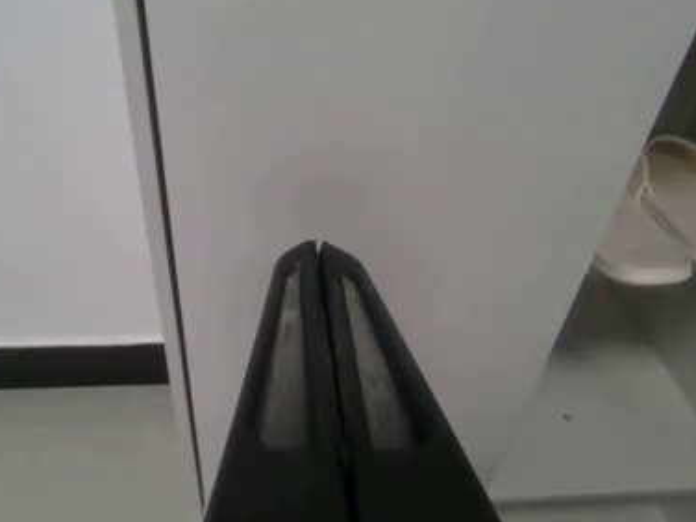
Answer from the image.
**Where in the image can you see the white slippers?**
687,215

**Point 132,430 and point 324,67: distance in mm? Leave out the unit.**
532

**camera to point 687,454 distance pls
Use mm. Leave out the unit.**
560

